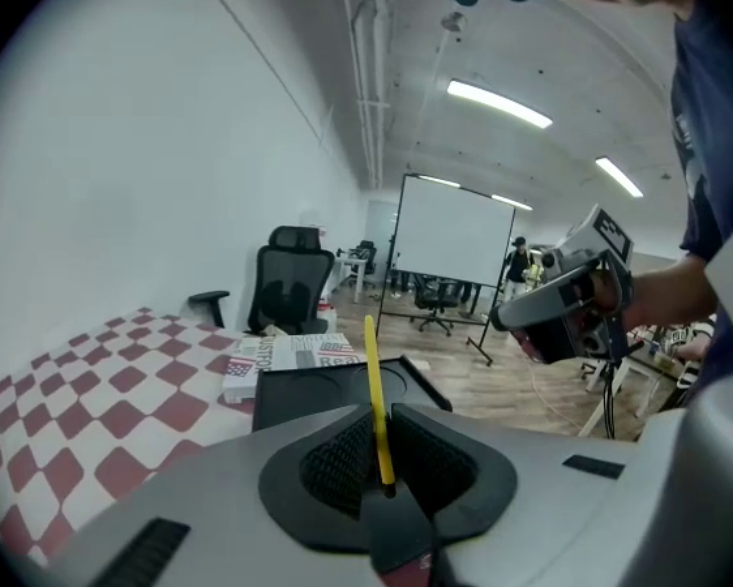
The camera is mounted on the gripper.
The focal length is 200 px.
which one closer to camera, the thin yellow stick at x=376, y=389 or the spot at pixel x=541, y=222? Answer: thin yellow stick at x=376, y=389
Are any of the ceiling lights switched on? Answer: Yes, they are lit.
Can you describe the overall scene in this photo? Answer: A gripper is working at a table with a red and white checkered cover in a bright room with white walls and a wood-look floor. A black tray and some printed, newspaper-style items sit on the table, and a person at the right holds a handheld device. Office chairs and a whiteboard on a stand are visible farther back.
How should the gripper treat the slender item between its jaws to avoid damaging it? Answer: Hold it with a light, steady grip so it doesn't bend, snap or slip.
